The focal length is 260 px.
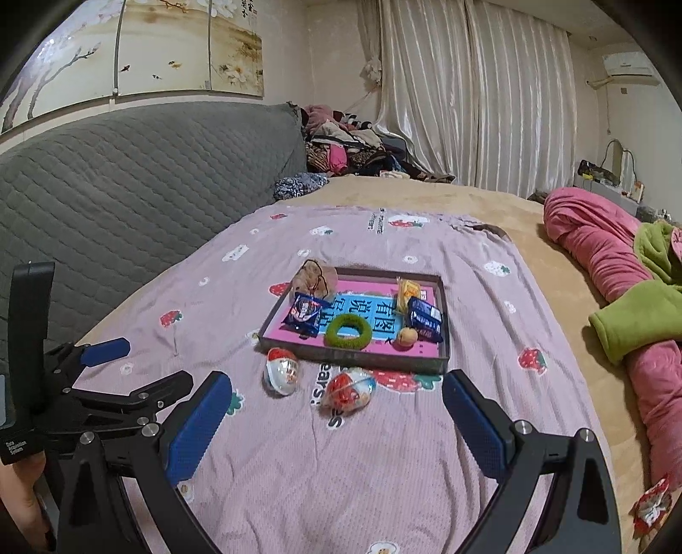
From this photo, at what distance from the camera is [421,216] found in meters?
0.89

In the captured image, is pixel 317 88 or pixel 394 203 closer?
pixel 394 203

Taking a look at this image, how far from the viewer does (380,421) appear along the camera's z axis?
0.985 feet

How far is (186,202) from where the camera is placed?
2.551ft

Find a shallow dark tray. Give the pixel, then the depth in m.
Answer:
(354, 362), 0.390 m

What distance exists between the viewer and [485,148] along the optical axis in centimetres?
199.4

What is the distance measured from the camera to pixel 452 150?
211.7cm

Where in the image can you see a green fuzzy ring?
(348,331)

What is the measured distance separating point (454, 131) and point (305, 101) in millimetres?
1487

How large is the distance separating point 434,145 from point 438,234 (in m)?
2.02

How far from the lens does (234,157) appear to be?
0.99 m

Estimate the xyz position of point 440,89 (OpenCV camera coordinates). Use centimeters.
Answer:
(97.5, -200.1, 177.3)

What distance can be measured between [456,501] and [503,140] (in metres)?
2.90

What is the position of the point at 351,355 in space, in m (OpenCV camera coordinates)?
(0.019, 0.084, 0.382)

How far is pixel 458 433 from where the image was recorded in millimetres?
267

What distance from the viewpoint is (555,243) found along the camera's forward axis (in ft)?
2.33

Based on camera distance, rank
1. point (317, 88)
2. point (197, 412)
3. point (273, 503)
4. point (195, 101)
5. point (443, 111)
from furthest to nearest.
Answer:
point (317, 88) > point (443, 111) > point (195, 101) > point (273, 503) > point (197, 412)

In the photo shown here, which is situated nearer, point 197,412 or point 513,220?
point 197,412

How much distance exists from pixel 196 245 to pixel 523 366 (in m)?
1.00

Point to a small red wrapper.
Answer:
(650, 505)
